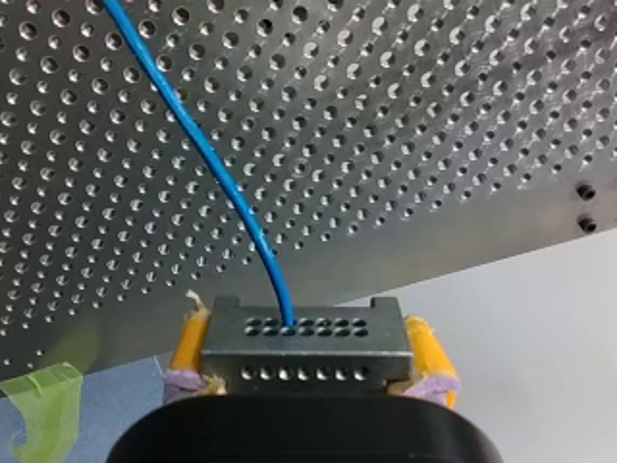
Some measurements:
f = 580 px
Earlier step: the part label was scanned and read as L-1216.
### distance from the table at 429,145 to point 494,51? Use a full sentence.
The estimated distance from point 494,51 to the table at 429,145 is 6.7 centimeters.

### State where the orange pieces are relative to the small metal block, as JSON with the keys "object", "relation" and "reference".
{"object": "orange pieces", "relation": "next to, on both sides of", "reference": "small metal block"}

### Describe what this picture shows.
A blue cable runs across a metal plate full of holes down to a small metal block with rows of holes, with orange pieces on either side of the block and a dark rounded shape at the bottom edge.

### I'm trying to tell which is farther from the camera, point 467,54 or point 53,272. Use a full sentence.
Of the pair point 467,54 and point 53,272, the one farther out is point 53,272.

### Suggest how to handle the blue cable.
Grip it gently, avoid sharp bends

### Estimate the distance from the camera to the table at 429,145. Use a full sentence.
The z-distance from the camera to the table at 429,145 is 37.4 centimeters.

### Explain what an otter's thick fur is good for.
An otter's thick fur traps air and helps keep it warm in cold water.

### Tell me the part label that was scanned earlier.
The scanned part label was L-1216.

